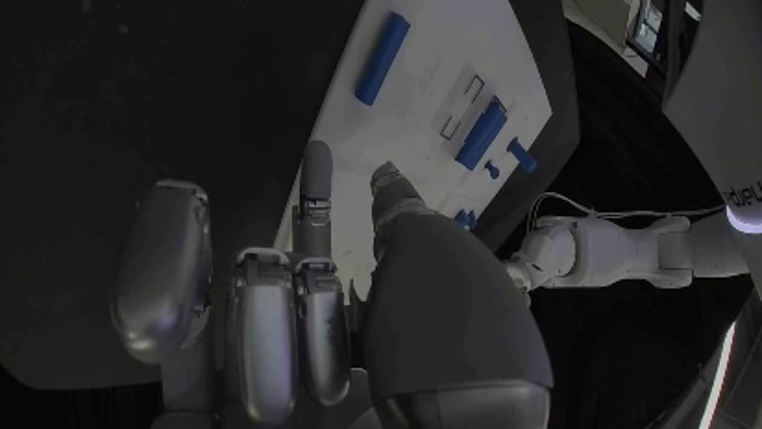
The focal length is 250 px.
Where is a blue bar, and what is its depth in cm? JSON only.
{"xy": [394, 30], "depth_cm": 13.1}
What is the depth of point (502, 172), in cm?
35.3
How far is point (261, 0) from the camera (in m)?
0.106
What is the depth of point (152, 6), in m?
0.080
